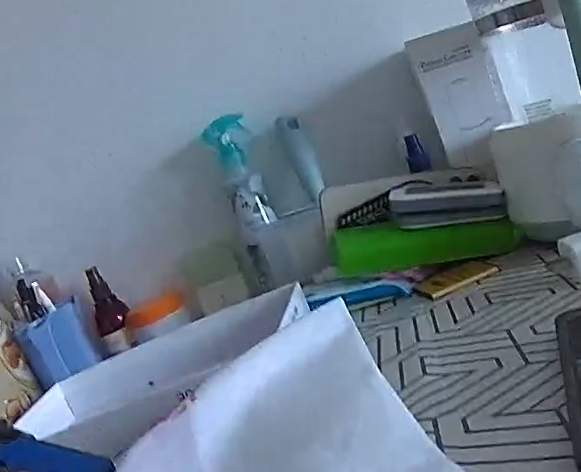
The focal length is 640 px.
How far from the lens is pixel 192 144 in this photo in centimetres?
72.0

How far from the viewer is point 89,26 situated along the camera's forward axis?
719 millimetres

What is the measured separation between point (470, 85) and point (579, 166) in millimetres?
176

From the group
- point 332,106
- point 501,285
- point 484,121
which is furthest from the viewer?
point 332,106

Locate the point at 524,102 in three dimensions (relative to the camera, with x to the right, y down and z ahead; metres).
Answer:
(0.186, -0.117, 0.513)

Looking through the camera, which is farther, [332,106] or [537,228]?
[332,106]

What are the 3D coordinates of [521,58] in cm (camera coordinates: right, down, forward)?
(18.2, -15.5, 51.0)

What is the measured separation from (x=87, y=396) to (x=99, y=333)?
0.133m

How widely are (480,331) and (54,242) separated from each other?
540mm

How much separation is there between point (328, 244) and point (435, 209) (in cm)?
11.3

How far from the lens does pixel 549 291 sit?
42.4 cm

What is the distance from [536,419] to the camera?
0.880 ft

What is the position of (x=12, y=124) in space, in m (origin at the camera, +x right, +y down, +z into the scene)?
(-0.339, -0.150, 0.749)

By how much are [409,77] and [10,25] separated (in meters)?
0.484

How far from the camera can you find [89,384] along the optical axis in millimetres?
608

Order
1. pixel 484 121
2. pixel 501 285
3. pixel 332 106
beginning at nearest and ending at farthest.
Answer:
pixel 501 285, pixel 484 121, pixel 332 106

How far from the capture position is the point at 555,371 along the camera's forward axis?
0.305 m

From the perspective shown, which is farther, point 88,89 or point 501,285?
point 88,89

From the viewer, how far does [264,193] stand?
27.53 inches

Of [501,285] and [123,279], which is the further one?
[123,279]

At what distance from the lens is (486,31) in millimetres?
522

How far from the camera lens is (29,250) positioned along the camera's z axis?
0.761m

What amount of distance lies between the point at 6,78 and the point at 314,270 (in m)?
0.459
